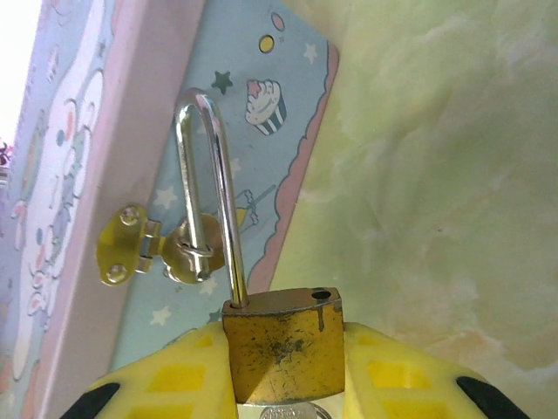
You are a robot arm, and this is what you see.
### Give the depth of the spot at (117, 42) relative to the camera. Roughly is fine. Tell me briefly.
8 centimeters or so.

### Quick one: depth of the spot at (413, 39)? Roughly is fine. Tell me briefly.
Approximately 11 centimeters.

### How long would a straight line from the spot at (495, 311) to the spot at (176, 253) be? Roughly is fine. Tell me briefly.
About 9 centimeters, straight-line.

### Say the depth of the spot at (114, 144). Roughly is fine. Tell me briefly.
Depth: 8 centimeters.

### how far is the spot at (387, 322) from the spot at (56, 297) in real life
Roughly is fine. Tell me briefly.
Around 10 centimeters.

